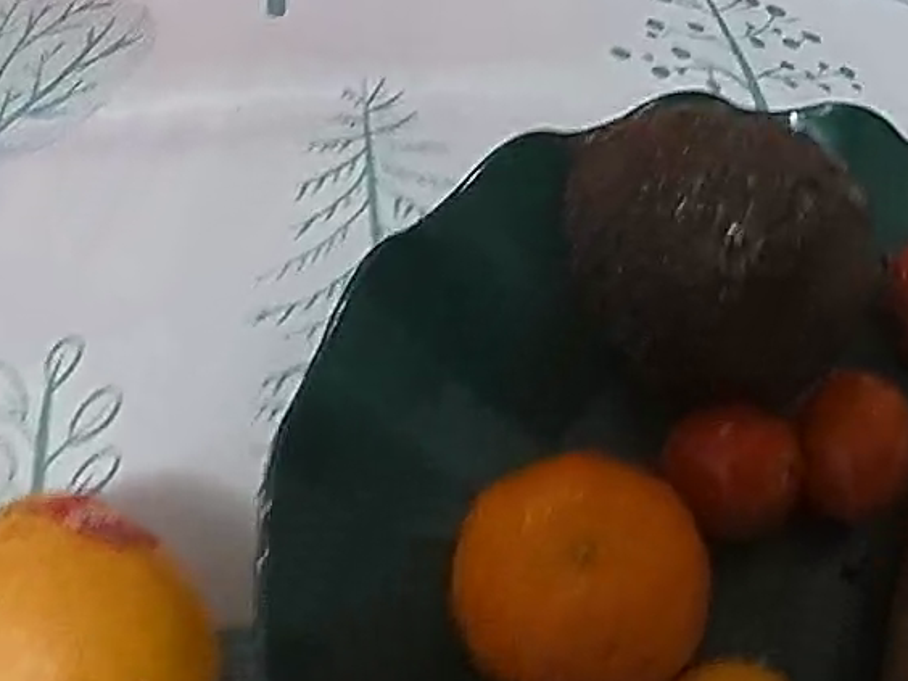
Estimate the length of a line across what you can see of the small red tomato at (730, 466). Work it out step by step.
Actual span ≈ 2.6 cm
Edges: (730, 406), (730, 540)
Apparent span = 540 − 406 = 134 px
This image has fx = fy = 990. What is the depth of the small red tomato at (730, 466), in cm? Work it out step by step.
Depth = focal length × actual span / apparent span = 990 × 2.6 / 134 = 19.2 cm
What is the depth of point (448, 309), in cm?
20.3
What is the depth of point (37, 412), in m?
0.206
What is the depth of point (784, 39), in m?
0.285
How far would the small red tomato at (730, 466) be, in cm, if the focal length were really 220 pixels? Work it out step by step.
Depth = focal length × actual span / apparent span = 220 × 2.6 / 134 = 4.3 cm
